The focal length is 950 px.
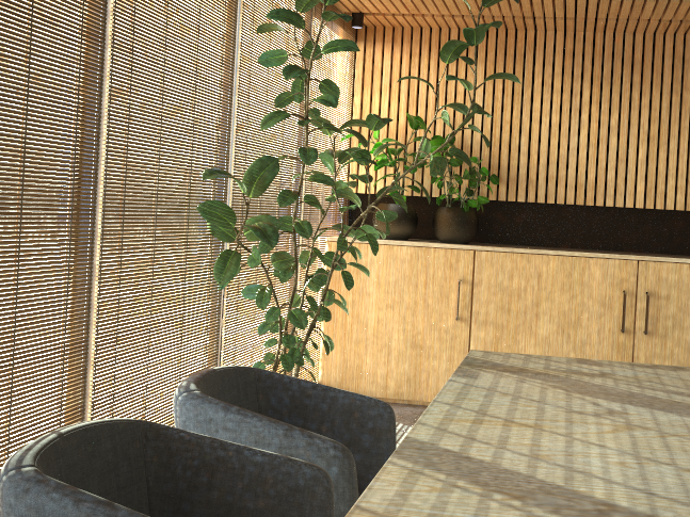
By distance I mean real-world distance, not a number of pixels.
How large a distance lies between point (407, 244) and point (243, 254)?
2011 mm

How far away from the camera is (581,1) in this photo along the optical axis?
652cm

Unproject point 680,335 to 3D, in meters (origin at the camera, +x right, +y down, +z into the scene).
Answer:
(2.50, 0.58, 6.91)

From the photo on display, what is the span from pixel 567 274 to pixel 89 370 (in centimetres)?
414

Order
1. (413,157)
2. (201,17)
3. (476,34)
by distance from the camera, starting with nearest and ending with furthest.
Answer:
(201,17) < (476,34) < (413,157)

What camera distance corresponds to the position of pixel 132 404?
4359 mm

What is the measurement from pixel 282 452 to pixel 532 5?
536cm

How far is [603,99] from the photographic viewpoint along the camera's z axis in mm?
7554

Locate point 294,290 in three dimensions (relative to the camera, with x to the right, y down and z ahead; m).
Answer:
(-0.28, 0.18, 5.47)

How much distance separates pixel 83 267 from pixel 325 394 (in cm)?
115

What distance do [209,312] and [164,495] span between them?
2.69 metres

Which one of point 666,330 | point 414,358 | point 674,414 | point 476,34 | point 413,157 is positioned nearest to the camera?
point 674,414

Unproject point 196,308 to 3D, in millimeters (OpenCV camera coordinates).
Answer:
(-820, 276, 5361)

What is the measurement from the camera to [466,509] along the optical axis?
1871 millimetres

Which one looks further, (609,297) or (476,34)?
(609,297)

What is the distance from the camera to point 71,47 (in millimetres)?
3620

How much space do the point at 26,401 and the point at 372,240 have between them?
2461 mm

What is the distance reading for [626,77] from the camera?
750cm

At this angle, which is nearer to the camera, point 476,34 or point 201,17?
point 201,17

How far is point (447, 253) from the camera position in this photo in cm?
730

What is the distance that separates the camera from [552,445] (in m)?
2.42

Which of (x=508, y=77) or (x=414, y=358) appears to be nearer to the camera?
(x=508, y=77)

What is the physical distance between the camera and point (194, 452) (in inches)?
99.5
